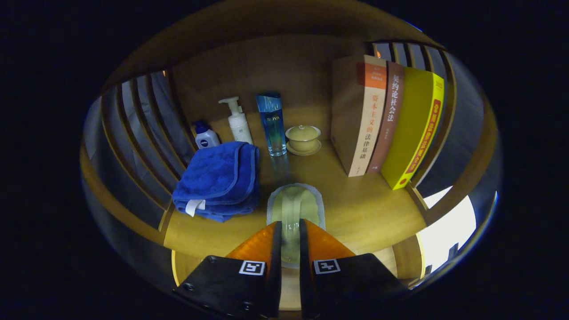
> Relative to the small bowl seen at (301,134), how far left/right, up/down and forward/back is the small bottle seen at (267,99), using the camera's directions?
7.3 centimeters to the left; 7.6 centimeters up; 6.1 centimeters back
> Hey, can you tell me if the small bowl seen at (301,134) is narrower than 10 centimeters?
Yes
